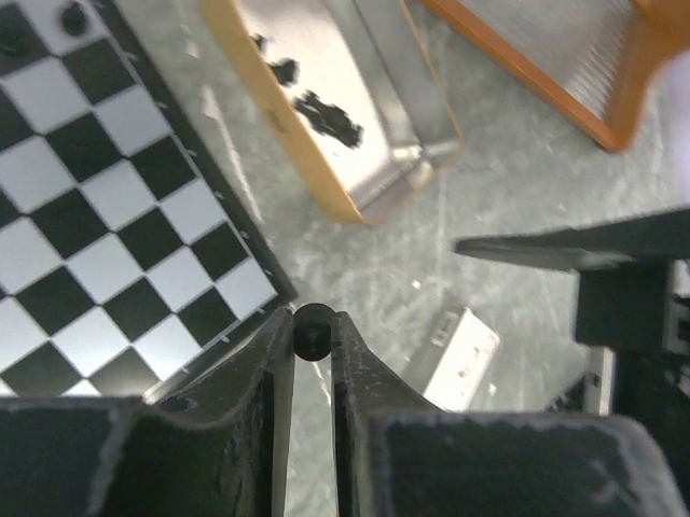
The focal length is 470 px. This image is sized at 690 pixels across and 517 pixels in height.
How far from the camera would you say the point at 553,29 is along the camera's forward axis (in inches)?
19.44

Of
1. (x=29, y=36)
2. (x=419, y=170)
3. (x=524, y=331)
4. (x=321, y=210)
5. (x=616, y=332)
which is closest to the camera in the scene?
(x=616, y=332)

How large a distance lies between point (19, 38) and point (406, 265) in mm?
314

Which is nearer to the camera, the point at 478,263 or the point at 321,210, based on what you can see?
the point at 321,210

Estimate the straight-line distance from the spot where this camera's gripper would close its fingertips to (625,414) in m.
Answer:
0.164

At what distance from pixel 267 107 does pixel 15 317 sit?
0.201 metres

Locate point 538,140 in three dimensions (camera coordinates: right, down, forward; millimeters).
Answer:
(205, -125, 498)

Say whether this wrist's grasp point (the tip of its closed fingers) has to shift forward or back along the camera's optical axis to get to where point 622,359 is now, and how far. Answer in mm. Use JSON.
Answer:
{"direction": "forward", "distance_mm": 74}

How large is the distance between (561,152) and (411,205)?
221 mm

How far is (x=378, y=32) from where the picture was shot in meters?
0.366

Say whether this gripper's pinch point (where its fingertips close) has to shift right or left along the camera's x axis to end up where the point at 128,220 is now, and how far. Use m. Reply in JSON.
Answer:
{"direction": "left", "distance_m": 0.122}

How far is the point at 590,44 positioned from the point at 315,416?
498 millimetres

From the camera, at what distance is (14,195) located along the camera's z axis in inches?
9.76

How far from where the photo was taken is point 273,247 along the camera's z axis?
1.146 feet

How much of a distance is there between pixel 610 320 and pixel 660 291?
27 mm

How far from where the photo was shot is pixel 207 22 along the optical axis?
30.7cm

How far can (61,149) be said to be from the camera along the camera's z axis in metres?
0.258

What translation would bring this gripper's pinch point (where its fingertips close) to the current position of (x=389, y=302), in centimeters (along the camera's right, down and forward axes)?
(4.9, 2.0, 26.2)

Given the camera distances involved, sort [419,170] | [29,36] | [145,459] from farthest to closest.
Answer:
[419,170]
[29,36]
[145,459]

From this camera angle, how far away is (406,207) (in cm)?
41.3

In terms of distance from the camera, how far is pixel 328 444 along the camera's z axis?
390 mm

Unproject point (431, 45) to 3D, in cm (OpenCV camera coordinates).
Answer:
(7.6, -18.8, 41.2)

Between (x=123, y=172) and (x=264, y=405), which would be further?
(x=123, y=172)

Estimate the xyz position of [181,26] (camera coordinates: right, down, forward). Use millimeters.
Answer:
(-107, -152, 302)

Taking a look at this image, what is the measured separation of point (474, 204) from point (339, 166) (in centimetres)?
15.8

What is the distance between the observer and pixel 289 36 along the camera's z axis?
1.109 ft
